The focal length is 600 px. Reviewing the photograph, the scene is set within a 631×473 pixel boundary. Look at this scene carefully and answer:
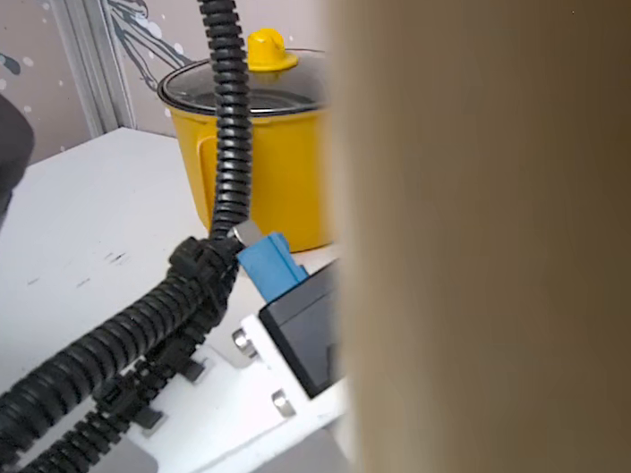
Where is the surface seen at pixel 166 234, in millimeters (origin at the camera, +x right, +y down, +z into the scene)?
(-124, 0, 589)

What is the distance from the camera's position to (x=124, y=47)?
2.744 ft

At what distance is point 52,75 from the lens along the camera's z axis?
83.1 centimetres

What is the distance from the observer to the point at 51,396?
0.13 meters

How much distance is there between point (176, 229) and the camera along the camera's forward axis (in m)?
0.60

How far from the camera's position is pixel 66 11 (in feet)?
2.68

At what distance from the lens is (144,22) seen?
80.1 cm

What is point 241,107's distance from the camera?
182 mm

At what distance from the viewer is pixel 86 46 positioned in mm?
838

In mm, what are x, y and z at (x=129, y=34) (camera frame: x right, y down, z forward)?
(-212, -227, 822)

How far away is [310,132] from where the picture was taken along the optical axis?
0.48 metres
